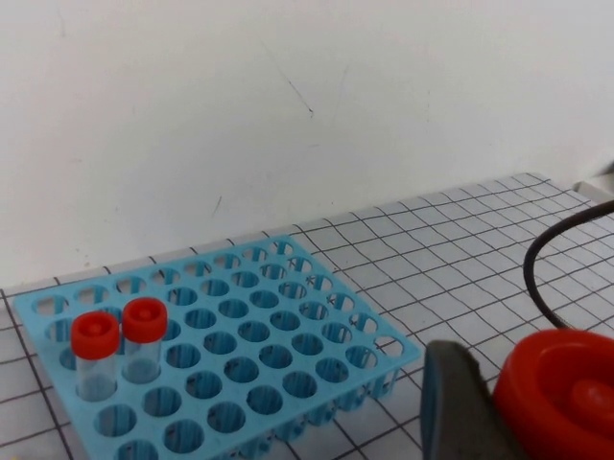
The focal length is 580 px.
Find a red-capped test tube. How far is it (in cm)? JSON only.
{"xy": [144, 318], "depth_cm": 42.5}
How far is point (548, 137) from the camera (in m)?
0.972
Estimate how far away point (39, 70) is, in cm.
47.3
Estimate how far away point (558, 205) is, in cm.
94.3
